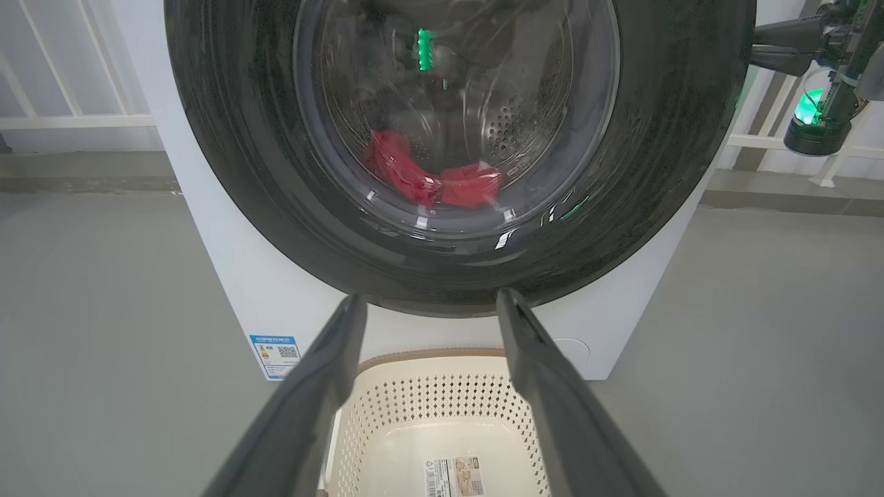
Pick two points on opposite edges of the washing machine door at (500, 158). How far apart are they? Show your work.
Actual size ≈ 46.2 cm
Opposite edges: (206, 158), (712, 158)
Size in pixels = 712 − 206 = 506 px
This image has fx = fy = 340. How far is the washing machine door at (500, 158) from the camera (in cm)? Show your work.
Distance from the camera = focal length × actual size ÷ size in pixels = 340 × 46.2 ÷ 506 = 31.0 cm
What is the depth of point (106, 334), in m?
0.62
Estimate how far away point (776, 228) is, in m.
1.05
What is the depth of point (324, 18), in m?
0.31
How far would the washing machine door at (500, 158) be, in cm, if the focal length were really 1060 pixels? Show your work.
Distance from the camera = focal length × actual size ÷ size in pixels = 1060 × 46.2 ÷ 506 = 96.8 cm
